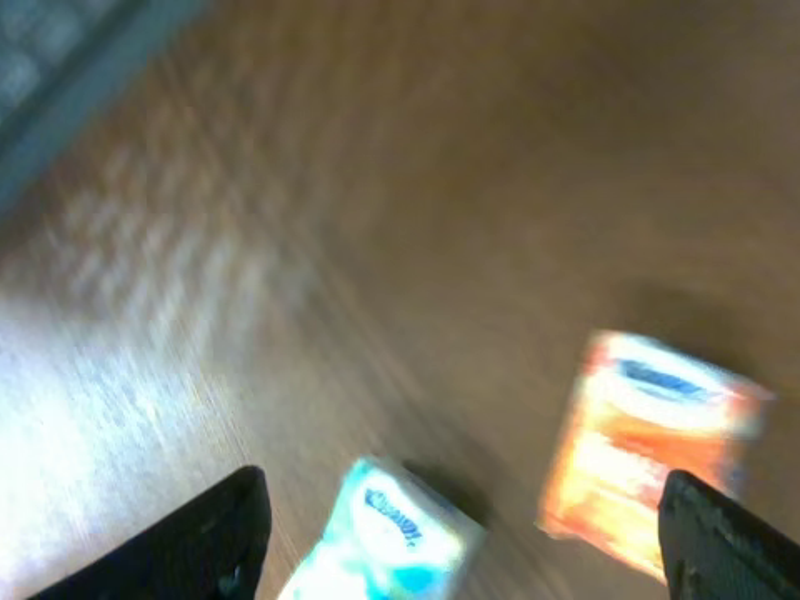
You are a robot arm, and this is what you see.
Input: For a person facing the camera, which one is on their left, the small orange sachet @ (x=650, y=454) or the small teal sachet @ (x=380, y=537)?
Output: the small orange sachet
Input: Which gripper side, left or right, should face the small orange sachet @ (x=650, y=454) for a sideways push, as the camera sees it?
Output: right
